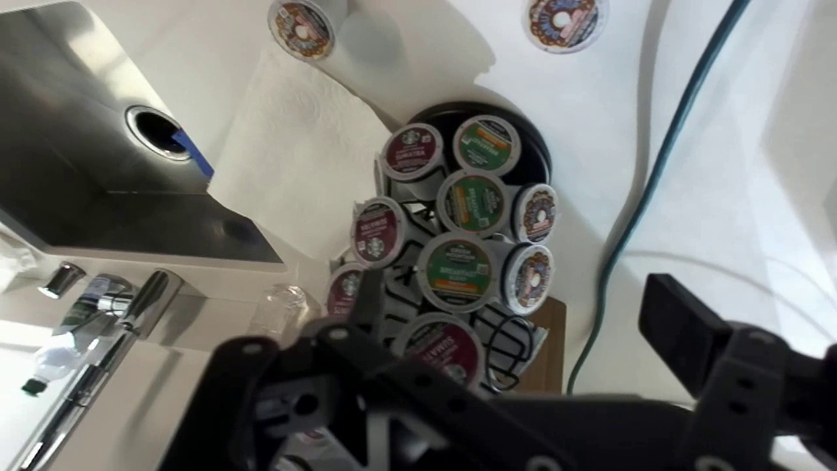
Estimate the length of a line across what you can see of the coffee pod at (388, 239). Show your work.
Physical size ≈ 4.8 cm
Opposite edges: (354, 217), (416, 257)
Size in pixels = √((416 - 354)² + (257 - 217)²) = 74 px
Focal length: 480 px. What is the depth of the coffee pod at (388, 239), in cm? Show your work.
Distance from the camera = focal length · physical size / size in pixels = 480 · 4.8 / 74 = 31.1 cm
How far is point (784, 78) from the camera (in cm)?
31.8
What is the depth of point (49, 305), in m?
0.991
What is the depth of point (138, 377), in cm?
86.4
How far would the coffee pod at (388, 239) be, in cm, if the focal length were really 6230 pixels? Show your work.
Distance from the camera = focal length · physical size / size in pixels = 6230 · 4.8 / 74 = 404.1 cm
